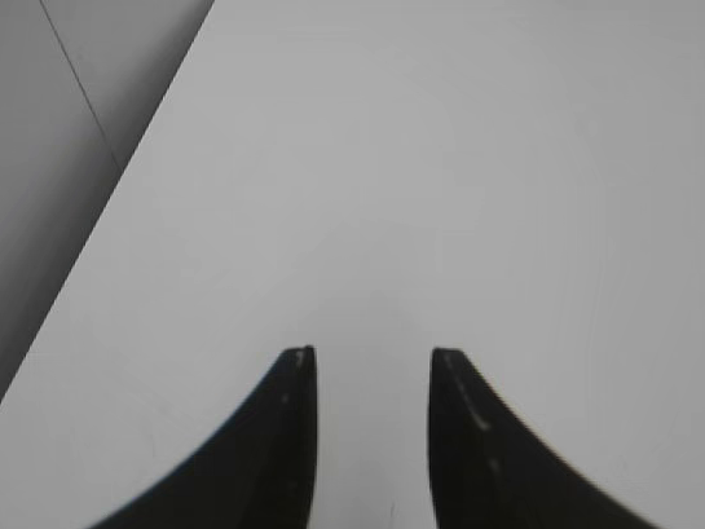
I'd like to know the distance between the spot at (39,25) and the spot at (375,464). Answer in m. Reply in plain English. Going straight from the spot at (39,25) to the spot at (375,464) covers 0.365 meters.
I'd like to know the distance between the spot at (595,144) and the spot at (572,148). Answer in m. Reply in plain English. Going straight from the spot at (595,144) to the spot at (572,148) covers 0.020 meters.
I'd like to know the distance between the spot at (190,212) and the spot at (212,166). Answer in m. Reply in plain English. Going straight from the spot at (190,212) to the spot at (212,166) covers 0.052 meters.
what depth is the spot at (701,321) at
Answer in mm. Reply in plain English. The distance from the camera to the spot at (701,321) is 395 millimeters.
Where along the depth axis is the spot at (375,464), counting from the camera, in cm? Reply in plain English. The spot at (375,464) appears at a camera distance of 35.2 centimeters.
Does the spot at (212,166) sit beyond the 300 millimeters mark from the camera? yes
